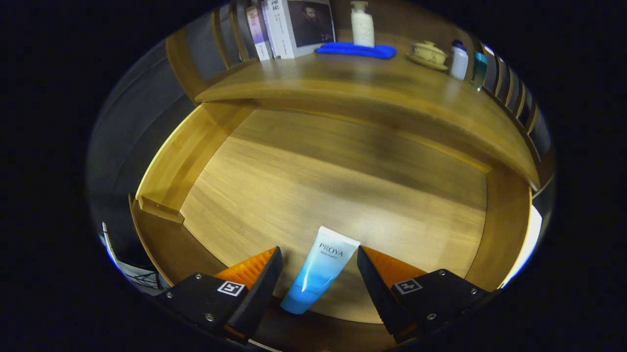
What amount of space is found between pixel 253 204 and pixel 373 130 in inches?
8.71

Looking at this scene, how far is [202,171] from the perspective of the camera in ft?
0.79

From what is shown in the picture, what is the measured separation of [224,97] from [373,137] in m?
0.23

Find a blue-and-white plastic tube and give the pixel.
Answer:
[318, 271]

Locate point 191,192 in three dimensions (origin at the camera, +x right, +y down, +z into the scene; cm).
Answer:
(-22.7, 2.1, 22.3)

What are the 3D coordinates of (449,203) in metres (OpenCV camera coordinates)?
(0.185, 0.033, 0.167)

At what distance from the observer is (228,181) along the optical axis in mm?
222

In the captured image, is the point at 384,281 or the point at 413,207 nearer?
the point at 384,281

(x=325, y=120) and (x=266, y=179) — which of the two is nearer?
(x=266, y=179)

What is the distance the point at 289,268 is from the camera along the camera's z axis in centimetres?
16.1

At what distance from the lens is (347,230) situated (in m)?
0.17

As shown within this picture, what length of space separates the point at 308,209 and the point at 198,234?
7.27 inches

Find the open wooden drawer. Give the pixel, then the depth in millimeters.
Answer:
[343,185], 200 millimeters

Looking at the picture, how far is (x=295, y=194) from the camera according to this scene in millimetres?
201

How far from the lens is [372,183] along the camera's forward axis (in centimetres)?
19.6

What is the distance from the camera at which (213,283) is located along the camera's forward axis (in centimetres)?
5.9

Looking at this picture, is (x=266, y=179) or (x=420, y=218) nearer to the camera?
(x=420, y=218)

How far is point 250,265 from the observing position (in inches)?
4.05

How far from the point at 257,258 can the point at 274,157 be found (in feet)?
0.54
